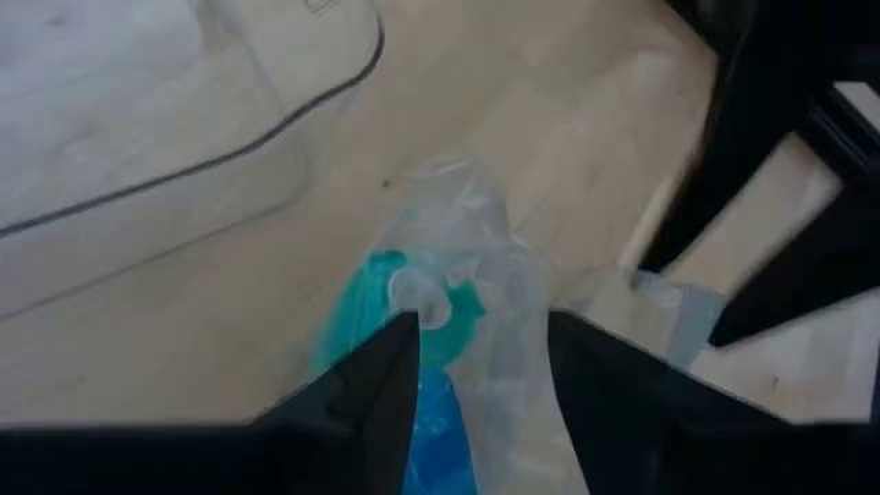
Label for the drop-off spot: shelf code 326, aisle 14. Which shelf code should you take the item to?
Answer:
Shelf code 326
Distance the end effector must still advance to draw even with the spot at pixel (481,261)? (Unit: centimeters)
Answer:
The spot at pixel (481,261): 14.4 centimetres.
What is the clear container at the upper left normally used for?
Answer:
It is normally used for holding or storing things.
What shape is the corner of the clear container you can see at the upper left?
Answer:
Rounded
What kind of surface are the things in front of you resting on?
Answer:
They are resting on a pale, light-brown surface that looks like wood.
